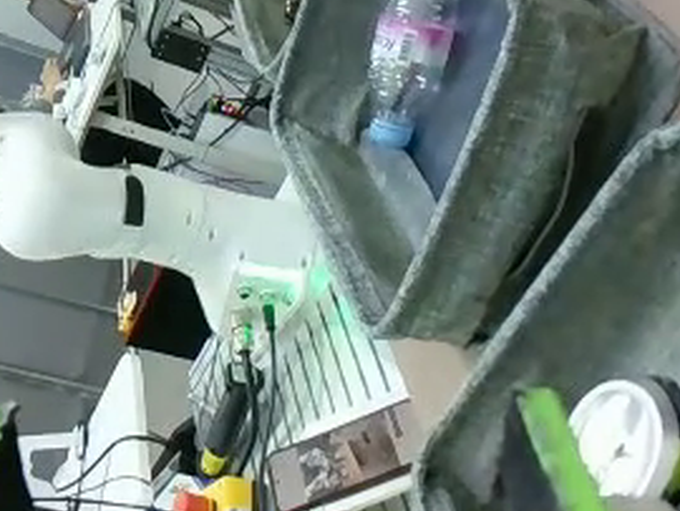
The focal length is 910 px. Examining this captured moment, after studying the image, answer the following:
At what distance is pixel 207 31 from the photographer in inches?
99.51

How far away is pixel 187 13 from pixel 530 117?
2225mm

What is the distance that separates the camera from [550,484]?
11.9cm

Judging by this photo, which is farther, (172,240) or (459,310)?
(172,240)

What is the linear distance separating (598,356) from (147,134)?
2393 mm

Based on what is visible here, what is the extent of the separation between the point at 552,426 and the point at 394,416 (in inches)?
27.44

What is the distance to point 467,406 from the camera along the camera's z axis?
0.42 m

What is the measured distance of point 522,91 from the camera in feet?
1.40

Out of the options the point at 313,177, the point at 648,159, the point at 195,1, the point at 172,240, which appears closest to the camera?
the point at 648,159

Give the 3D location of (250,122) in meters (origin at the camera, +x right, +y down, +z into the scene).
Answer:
(-0.275, -0.411, 2.773)

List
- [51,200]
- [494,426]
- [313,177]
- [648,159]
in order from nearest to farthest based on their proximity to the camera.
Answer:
[648,159]
[494,426]
[313,177]
[51,200]

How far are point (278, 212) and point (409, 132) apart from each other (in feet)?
1.48

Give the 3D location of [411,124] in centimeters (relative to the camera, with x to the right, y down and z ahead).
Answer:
(5.5, -9.8, 67.9)

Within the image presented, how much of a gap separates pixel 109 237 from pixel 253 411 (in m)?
0.29

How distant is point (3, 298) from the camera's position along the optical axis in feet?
14.86

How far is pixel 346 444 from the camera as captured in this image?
0.82 meters

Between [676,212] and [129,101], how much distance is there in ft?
8.85

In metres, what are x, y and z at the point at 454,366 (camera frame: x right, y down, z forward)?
(0.074, 0.071, 0.575)

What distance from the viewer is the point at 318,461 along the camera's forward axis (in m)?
0.81

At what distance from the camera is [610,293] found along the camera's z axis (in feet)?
1.32

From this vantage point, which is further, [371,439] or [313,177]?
[371,439]

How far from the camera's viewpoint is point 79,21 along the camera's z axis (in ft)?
9.76

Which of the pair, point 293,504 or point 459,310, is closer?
point 459,310
